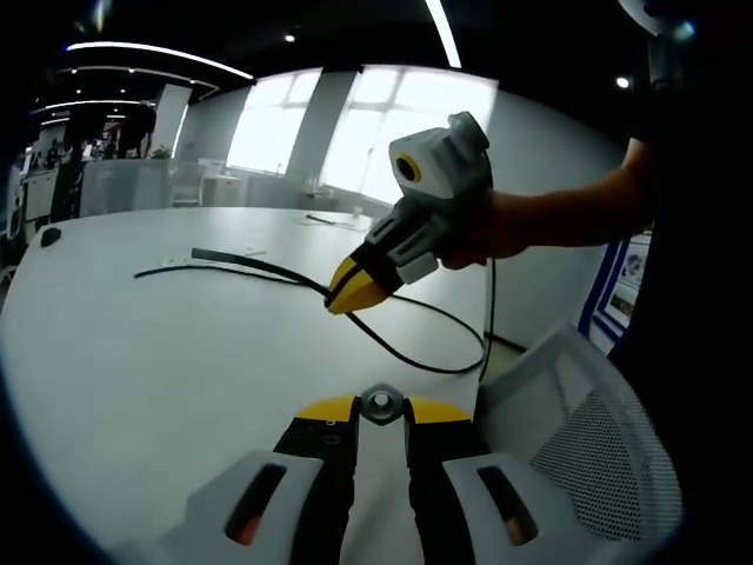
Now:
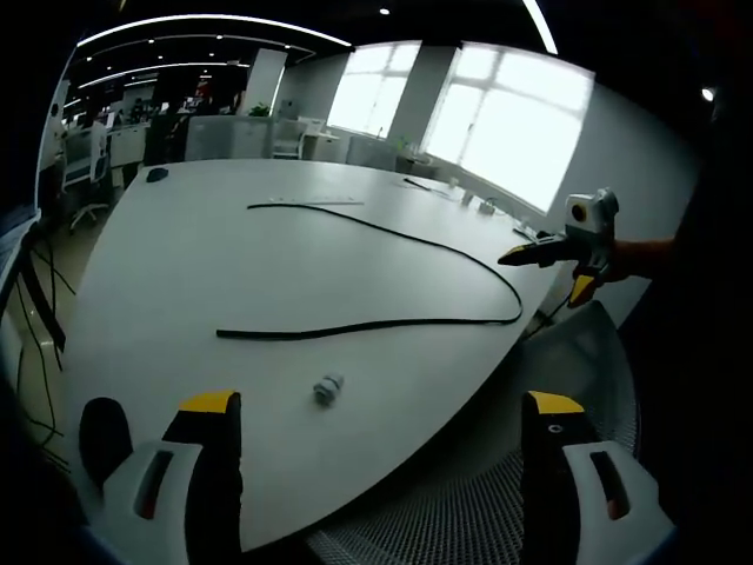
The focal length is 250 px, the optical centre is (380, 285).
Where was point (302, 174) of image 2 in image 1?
[201, 224]
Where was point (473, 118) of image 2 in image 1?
[373, 142]
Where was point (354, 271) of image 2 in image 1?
[267, 352]
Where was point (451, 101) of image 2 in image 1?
[349, 128]
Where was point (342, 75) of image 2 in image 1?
[243, 111]
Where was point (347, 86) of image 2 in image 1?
[247, 122]
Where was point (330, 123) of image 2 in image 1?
[229, 163]
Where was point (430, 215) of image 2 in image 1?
[340, 253]
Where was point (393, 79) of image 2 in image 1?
[292, 111]
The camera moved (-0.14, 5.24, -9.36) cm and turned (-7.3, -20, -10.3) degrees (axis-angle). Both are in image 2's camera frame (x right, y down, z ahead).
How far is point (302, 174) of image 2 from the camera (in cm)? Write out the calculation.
In image 1: (201, 224)
Lens distortion: too large to triangulate
Depth ≈ 86.7 cm
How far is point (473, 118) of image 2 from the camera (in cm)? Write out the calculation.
In image 1: (373, 142)
Lens distortion: too large to triangulate
Depth ≈ 229.1 cm
